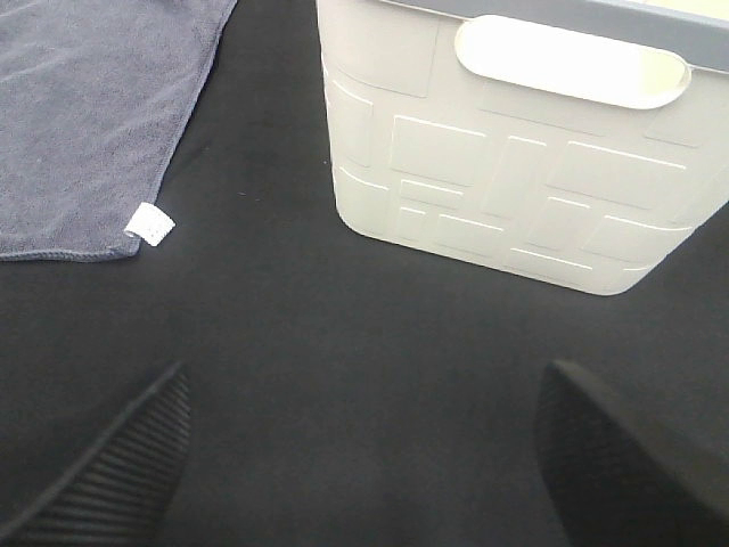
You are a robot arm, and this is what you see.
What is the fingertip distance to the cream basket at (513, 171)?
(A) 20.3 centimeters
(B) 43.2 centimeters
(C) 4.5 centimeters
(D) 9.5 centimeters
A
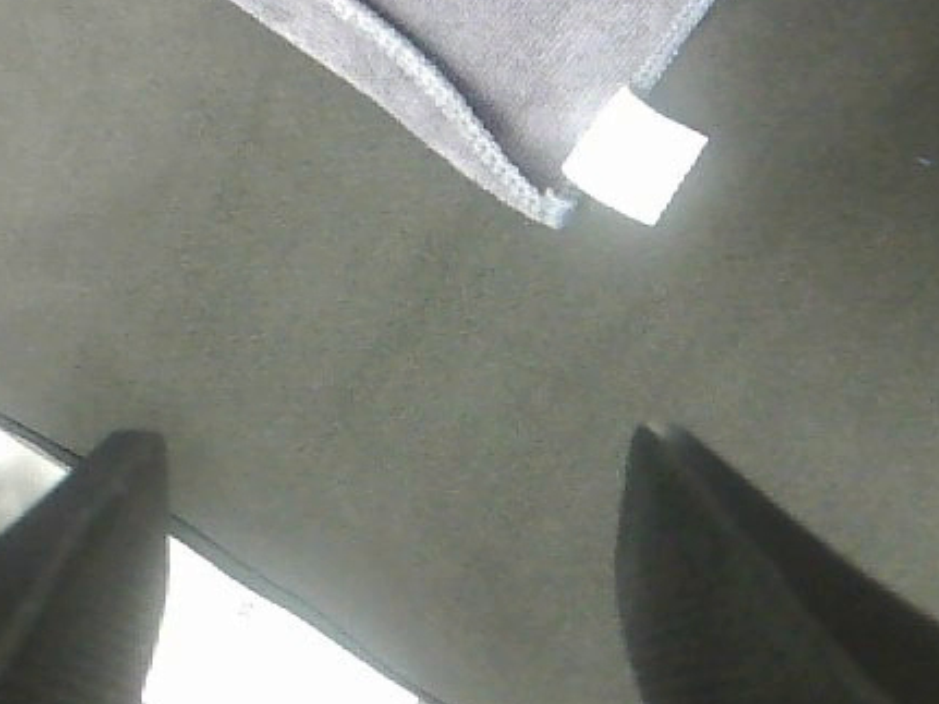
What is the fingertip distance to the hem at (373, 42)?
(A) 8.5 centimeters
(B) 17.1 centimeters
B
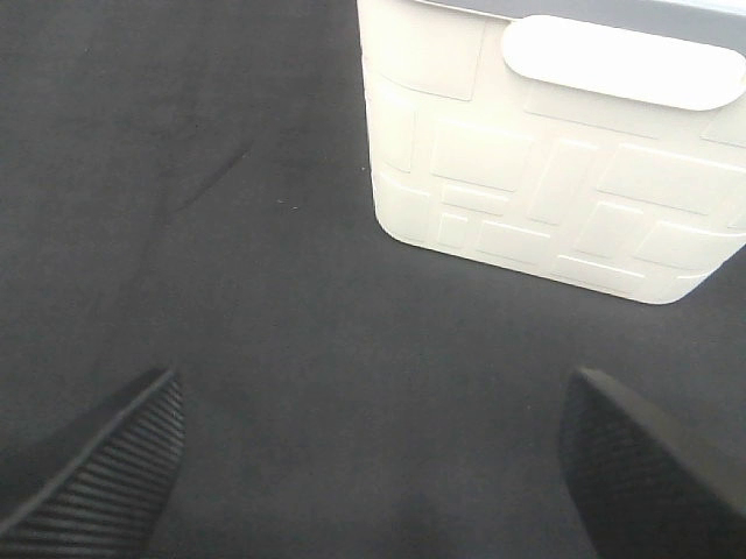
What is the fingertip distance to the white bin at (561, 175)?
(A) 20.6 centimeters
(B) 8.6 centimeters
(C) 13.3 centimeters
A
